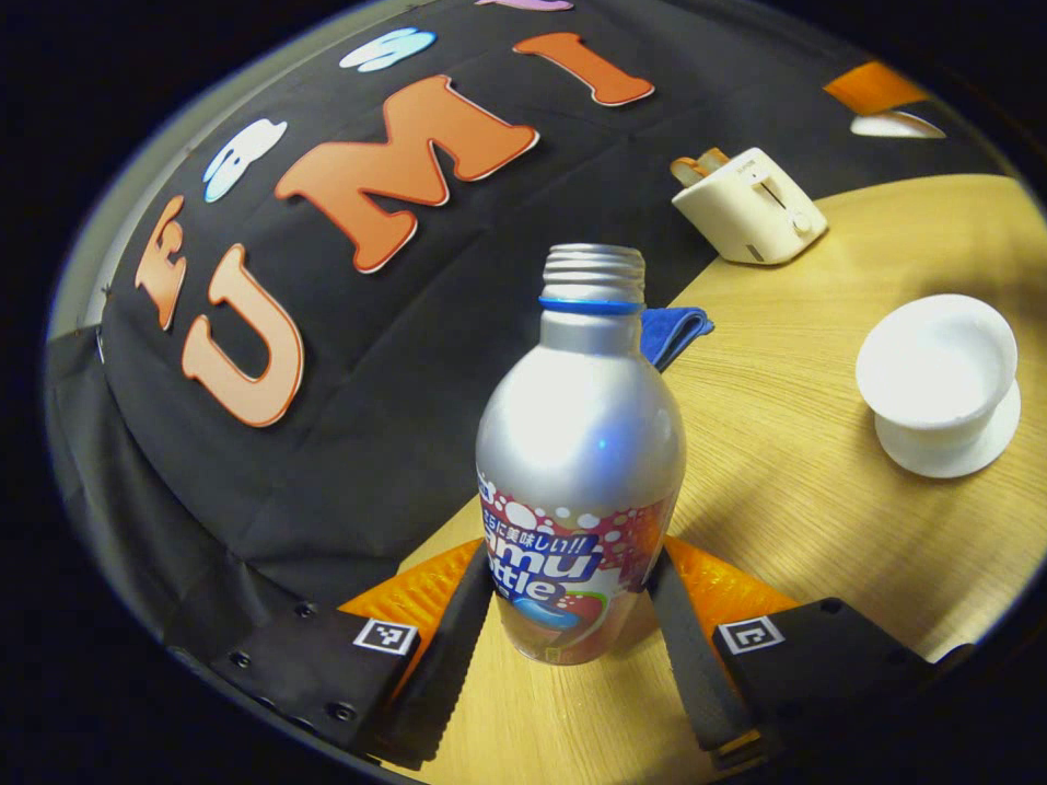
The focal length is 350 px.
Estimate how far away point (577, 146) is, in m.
0.410
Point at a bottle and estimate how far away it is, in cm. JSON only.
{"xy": [579, 447], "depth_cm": 8.0}
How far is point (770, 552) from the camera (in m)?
0.155
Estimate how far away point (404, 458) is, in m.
0.506
